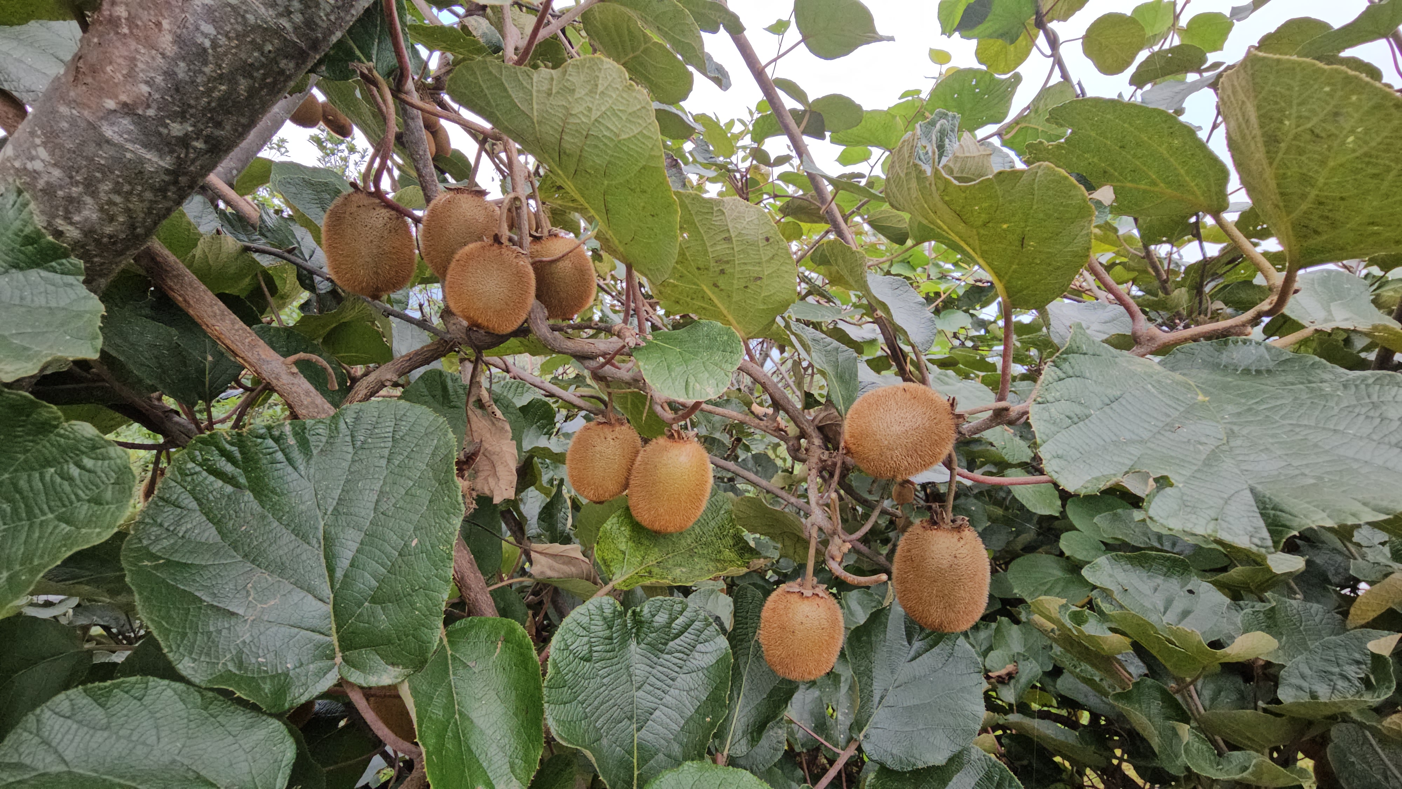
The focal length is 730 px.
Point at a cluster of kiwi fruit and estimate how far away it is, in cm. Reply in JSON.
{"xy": [641, 473], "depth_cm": 40.5}
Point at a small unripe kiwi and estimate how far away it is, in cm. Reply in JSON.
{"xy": [943, 575], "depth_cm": 39.3}
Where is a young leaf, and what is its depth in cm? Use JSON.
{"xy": [302, 553], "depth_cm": 29.7}
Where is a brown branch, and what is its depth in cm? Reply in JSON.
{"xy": [232, 331], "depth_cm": 33.7}
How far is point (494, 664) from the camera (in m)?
0.313
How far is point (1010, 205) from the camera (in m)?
0.319
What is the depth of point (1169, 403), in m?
0.301
